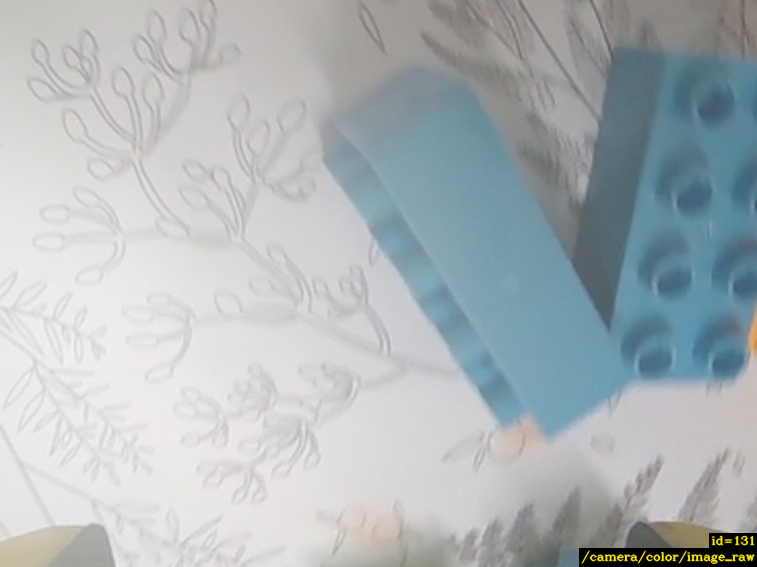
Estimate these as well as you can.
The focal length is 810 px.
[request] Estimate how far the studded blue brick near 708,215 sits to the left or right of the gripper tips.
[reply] right 63mm
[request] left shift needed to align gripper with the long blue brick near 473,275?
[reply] no
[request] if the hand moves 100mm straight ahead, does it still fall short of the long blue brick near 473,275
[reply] no
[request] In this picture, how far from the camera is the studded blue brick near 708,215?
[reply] 146mm
